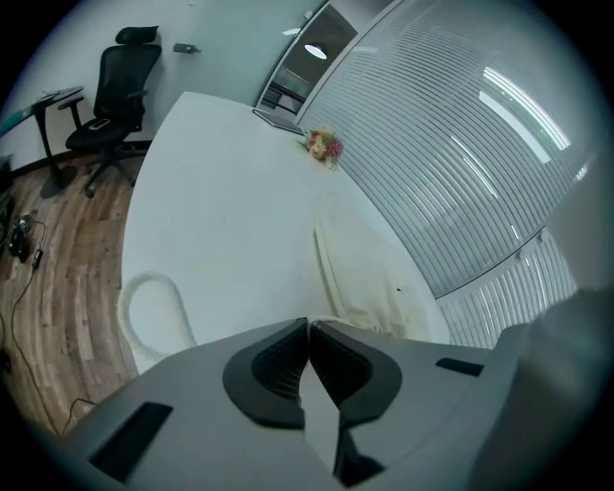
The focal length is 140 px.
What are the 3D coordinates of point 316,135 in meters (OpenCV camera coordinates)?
(0.031, -0.353, 0.390)

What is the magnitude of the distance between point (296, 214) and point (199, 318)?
16.9cm

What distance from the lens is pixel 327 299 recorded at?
0.150m

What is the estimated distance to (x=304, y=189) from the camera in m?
0.262

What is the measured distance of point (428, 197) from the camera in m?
0.382

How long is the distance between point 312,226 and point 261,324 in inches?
5.71

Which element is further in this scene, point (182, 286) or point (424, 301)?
point (424, 301)

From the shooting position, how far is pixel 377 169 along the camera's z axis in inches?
19.12

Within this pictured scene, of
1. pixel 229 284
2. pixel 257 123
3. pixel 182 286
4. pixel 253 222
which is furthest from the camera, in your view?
pixel 257 123

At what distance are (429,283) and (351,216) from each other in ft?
1.309

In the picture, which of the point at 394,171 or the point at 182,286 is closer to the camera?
the point at 182,286

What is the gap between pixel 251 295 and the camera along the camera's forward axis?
0.111m

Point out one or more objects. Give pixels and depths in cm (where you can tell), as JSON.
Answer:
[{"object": "bag", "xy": [358, 273], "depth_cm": 19.7}, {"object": "office chair", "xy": [120, 73]}]

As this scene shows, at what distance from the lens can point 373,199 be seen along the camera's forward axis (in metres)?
0.519

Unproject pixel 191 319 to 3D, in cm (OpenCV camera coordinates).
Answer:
(-7.7, 4.9, 7.6)

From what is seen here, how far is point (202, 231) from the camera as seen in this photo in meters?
0.115

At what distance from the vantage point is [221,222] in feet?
0.427

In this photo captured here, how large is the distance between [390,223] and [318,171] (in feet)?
1.069
